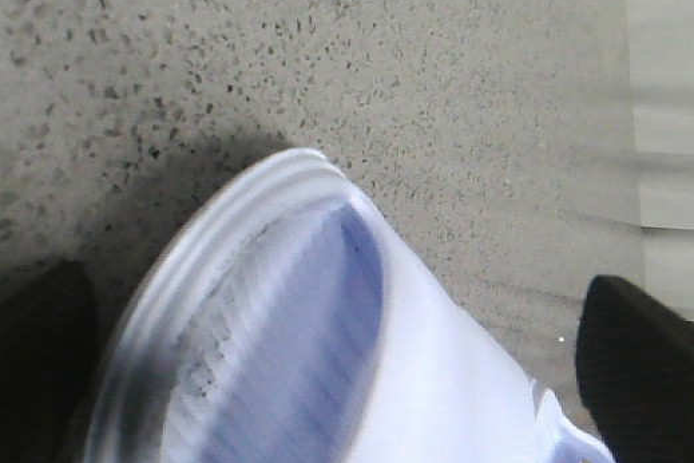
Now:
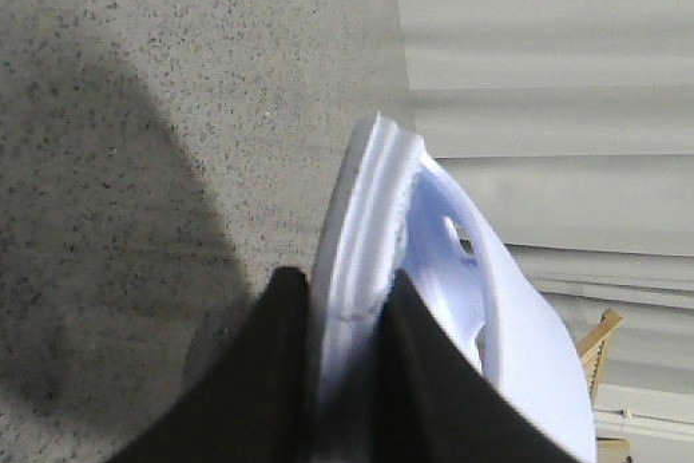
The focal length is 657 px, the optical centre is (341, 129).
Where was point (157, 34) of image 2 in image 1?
[425, 107]
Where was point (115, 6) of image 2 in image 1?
[397, 83]
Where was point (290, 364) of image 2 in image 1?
on the gripper
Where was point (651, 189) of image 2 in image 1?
out of view
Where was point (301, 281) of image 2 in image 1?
on the gripper
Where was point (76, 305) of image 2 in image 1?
hidden
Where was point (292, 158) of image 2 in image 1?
[525, 225]
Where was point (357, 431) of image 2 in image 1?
moved
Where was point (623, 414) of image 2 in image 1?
out of view
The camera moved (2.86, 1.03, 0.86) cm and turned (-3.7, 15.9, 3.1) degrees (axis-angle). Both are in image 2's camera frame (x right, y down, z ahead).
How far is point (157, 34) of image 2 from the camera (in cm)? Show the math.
Same point in image 1: (425, 107)
Lens distortion: small
With the camera's turn undone = (425, 107) rotated by (3.7, -15.9, -3.1) degrees = (239, 64)
Disparity in x = 239 - 157 = 82 px
Pixels from centre = 239 - 341 = -102 px
Depth = (focal length * move right - pixels from centre * move ahead) / disparity = (657 * 2.86 - (-102) * 0.86) / 82 = (1879.02 - (-87.72)) / 82 = 1966.74 / 82 = 24.0 cm
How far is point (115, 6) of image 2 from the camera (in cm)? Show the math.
Same point in image 1: (397, 83)
Lens distortion: small
With the camera's turn undone = (397, 83) rotated by (3.7, -15.9, -3.1) degrees = (209, 41)
Disparity in x = 209 - 115 = 94 px
Pixels from centre = 209 - 341 = -132 px
Depth = (focal length * move right - pixels from centre * move ahead) / disparity = (657 * 2.86 - (-132) * 0.86) / 94 = (1879.02 - (-113.52)) / 94 = 1992.54 / 94 = 21.2 cm
